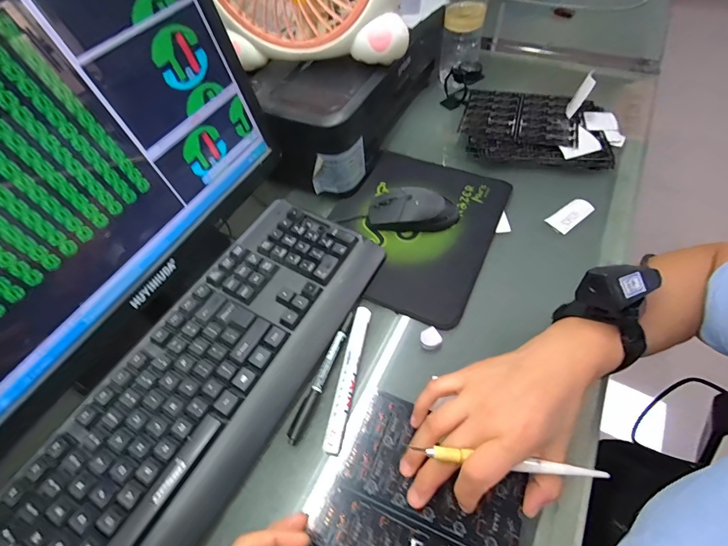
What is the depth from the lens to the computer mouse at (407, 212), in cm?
45.8
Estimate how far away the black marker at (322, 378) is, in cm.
35.8
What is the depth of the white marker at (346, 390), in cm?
35.1
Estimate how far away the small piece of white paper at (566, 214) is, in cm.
45.8
